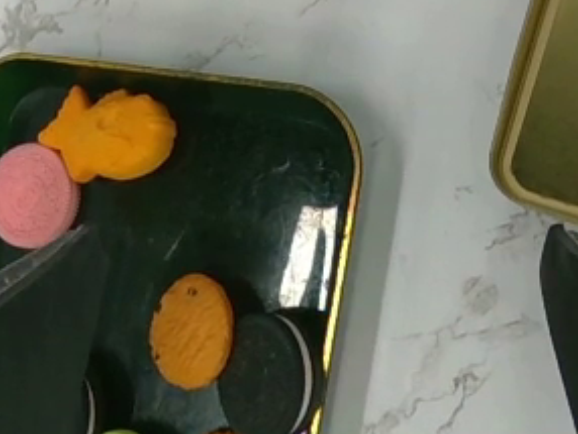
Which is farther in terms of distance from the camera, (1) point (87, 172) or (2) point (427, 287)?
(1) point (87, 172)

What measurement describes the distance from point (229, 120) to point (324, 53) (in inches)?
1.82

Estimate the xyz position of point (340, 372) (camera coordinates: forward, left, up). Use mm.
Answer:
(298, -19, -57)

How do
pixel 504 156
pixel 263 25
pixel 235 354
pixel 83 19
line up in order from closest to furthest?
pixel 504 156, pixel 235 354, pixel 263 25, pixel 83 19

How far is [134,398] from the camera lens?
1.066 feet

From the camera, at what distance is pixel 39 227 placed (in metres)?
0.336

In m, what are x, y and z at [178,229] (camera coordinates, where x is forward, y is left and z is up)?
(0.321, 0.044, -0.004)

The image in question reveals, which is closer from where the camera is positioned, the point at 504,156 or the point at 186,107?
the point at 504,156

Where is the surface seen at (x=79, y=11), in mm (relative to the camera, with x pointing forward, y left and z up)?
(350, 93, 92)

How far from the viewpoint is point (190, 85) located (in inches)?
12.07

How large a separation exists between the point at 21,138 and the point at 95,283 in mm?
223

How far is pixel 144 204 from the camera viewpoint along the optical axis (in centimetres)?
32.8

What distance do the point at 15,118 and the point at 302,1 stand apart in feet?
0.463

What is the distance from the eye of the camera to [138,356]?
0.325 meters

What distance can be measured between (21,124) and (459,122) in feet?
0.637

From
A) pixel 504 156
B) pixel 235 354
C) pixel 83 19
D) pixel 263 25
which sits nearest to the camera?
pixel 504 156

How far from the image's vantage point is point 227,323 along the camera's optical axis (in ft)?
0.958

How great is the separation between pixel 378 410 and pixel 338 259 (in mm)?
60

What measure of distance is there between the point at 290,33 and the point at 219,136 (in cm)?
5.0

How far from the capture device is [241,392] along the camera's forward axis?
0.286 meters

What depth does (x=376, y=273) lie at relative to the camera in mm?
295

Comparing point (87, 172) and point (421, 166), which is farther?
point (87, 172)

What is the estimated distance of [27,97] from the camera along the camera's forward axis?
0.353m
